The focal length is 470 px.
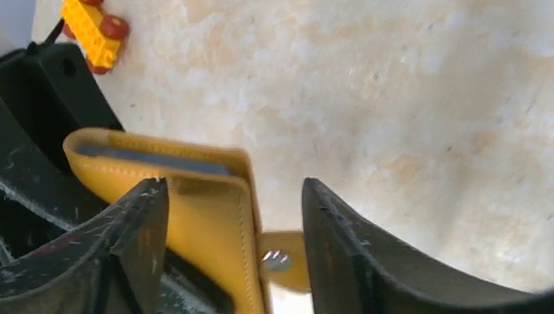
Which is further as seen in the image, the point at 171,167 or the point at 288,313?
the point at 288,313

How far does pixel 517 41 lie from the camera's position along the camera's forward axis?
0.257 metres

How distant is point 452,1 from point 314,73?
4.04 inches

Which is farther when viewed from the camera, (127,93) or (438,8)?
(127,93)

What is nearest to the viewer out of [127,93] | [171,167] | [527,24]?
[171,167]

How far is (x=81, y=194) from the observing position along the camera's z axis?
0.167 metres

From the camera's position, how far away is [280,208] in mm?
362

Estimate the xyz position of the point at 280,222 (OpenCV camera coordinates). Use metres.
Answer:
(0.002, 0.049, 0.363)

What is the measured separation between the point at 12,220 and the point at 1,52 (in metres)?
0.066

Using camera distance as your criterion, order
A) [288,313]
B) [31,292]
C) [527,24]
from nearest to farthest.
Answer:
1. [31,292]
2. [527,24]
3. [288,313]

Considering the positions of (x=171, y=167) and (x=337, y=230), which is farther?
(x=171, y=167)

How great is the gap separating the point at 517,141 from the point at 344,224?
0.641ft

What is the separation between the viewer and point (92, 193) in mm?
170

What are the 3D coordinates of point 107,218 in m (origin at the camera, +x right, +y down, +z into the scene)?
(-0.038, 0.014, 0.105)

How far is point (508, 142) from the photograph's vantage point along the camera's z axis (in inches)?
10.38

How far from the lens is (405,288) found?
0.223ft

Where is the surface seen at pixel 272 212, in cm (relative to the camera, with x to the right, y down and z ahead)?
(-0.5, 4.2, 36.7)

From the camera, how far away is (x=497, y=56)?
264 mm

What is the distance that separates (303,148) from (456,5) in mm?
139

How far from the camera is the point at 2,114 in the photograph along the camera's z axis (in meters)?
0.154

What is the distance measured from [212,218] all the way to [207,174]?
0.048ft

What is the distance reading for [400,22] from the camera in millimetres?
295
